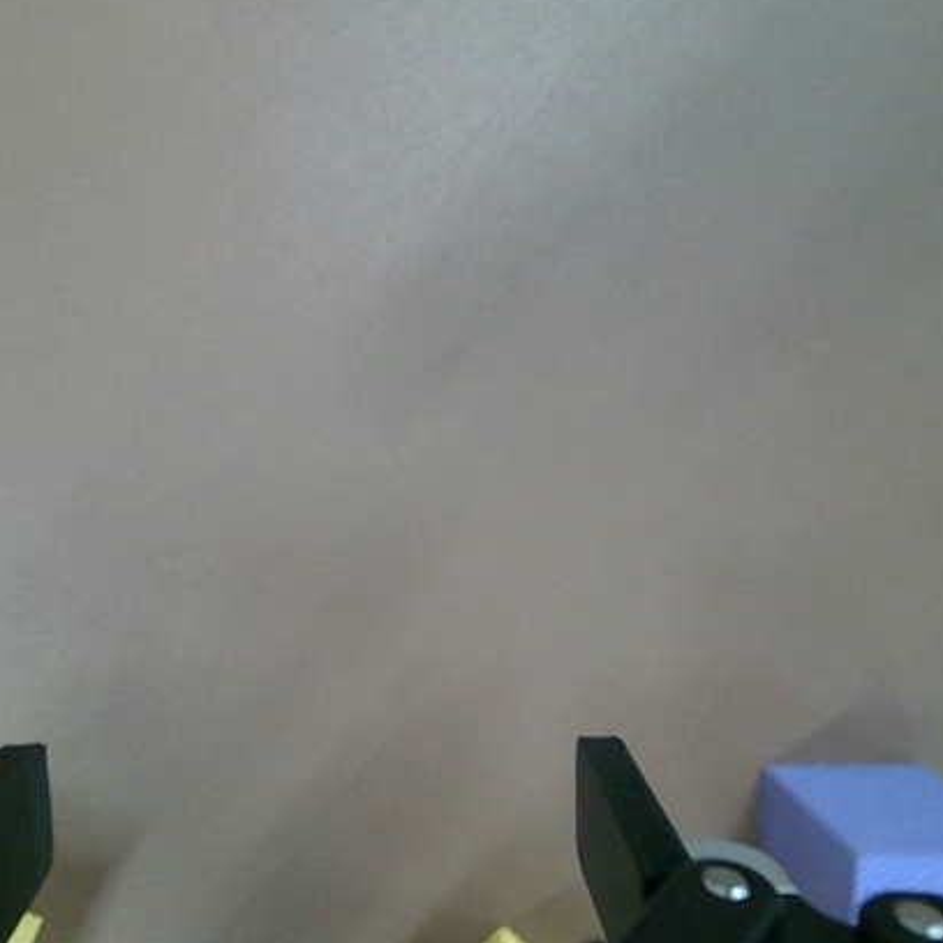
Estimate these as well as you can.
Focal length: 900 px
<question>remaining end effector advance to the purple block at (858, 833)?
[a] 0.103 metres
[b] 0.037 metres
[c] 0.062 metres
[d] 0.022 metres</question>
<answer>[a]</answer>
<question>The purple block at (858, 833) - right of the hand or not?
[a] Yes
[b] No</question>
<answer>[a]</answer>
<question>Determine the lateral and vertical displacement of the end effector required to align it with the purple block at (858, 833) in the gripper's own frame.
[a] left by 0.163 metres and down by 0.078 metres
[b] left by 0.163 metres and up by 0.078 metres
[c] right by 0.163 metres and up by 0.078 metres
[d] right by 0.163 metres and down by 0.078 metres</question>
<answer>[d]</answer>
